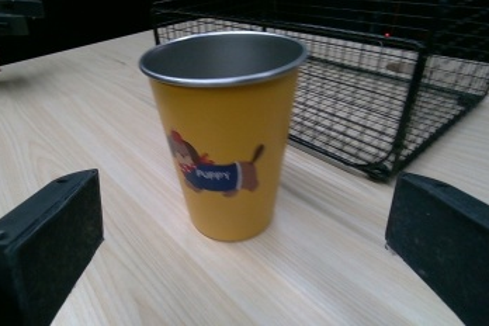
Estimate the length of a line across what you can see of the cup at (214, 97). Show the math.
Real size: about 12.1 cm
Edge pixels: (189, 215), (229, 31)
Size in pixels = sqrt((229 - 189)^2 + (215 - 31)^2) = 188 px
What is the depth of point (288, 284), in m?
0.172
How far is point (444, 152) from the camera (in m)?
0.260
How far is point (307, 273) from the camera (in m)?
0.176
